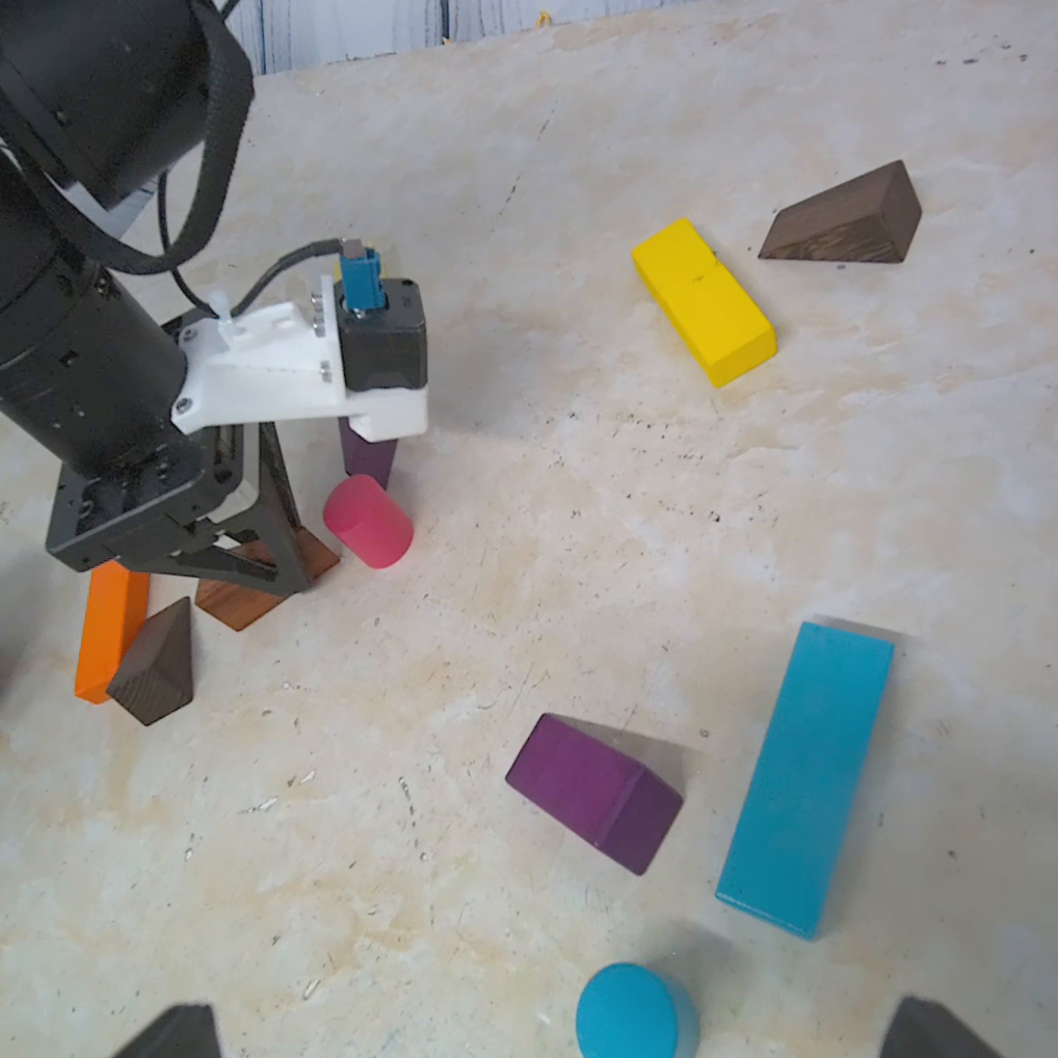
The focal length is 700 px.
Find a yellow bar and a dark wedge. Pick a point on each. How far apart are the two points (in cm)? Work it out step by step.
Yellow bar: at (703, 298), depth: about 30.7 cm
Dark wedge: at (157, 665), depth: about 33.2 cm
Offset across the image: about 29.6 cm
Depth offset = 33.2 - 30.7 = 2.5 cm
Straight-line distance = sqrt(offset across the image^2 + depth offset^2) = sqrt(29.6^2 + 2.5^2) = 29.7 cm
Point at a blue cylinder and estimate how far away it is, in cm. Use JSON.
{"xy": [638, 1026], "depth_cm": 18.9}
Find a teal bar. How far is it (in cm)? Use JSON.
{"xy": [805, 778], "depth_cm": 21.5}
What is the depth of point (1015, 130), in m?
0.30
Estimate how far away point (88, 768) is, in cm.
35.2
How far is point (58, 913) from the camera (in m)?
0.32
